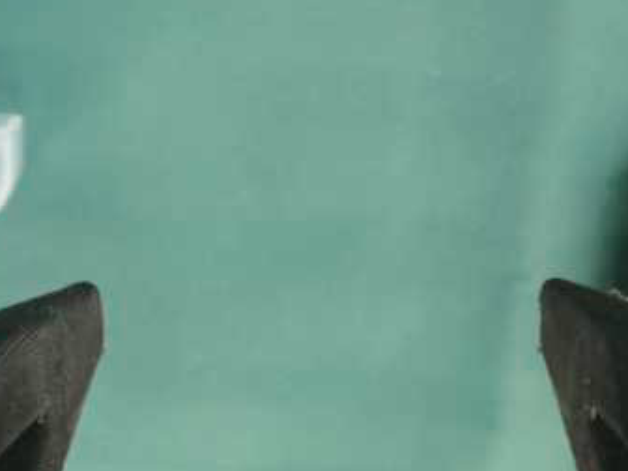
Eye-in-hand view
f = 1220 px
**Question:** Find the depth of the point at (324, 227). A rough figure will do.
**Answer:** About 395 millimeters

**Question:** Find the distance between the point at (501, 264) and the camera. A rough figure will do.
**Answer:** About 398 millimeters

**Question:** Calculate the distance from the point at (77, 75) to the point at (167, 346). A rough figure will do.
**Answer:** About 97 millimeters

**Question:** Estimate the camera's range to the point at (167, 346). A rough figure will do.
**Answer:** About 413 millimeters

**Question:** Measure the point at (342, 458) to the point at (389, 344), straight line. A rough figure will do.
**Answer:** About 48 millimeters

**Question:** In this picture, how far from the camera is the point at (342, 458)? A rough figure will do.
**Answer:** About 428 millimeters

**Question:** The point at (182, 159) is how far from the camera? A rough figure will do.
**Answer:** About 387 millimeters

